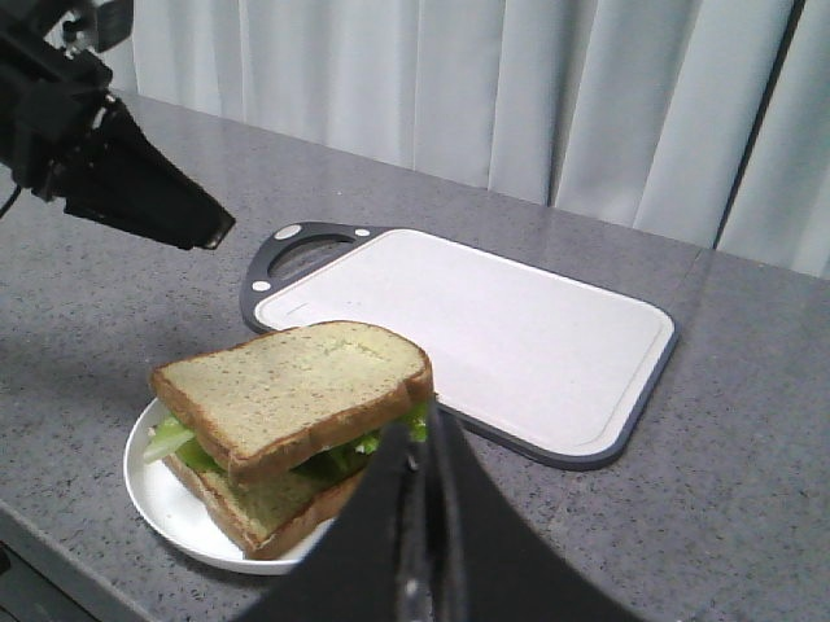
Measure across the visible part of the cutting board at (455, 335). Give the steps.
Actual span ≈ 35.3 cm
Edges: (249, 267), (645, 399)
Apparent span = sqrt((645 - 249)^2 + (399 - 267)^2) = 417 px
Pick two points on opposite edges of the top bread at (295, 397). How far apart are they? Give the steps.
Actual span ≈ 13.8 cm
Edges: (192, 429), (427, 357)
Apparent span = sqrt((427 - 192)^2 + (429 - 357)^2) = 246 px
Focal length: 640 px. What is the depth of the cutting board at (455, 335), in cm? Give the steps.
Distance from the camera = focal length * actual span / apparent span = 640 * 35.3 / 417 = 54.2 cm
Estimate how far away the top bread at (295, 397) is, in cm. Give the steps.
Distance from the camera = focal length * actual span / apparent span = 640 * 13.8 / 246 = 35.9 cm
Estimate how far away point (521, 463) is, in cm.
40.5
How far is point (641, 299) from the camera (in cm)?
60.3
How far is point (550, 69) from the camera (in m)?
0.730
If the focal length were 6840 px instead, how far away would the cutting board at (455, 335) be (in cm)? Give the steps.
Distance from the camera = focal length * actual span / apparent span = 6840 * 35.3 / 417 = 579.0 cm
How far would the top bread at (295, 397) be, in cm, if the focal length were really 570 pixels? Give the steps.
Distance from the camera = focal length * actual span / apparent span = 570 * 13.8 / 246 = 32.0 cm
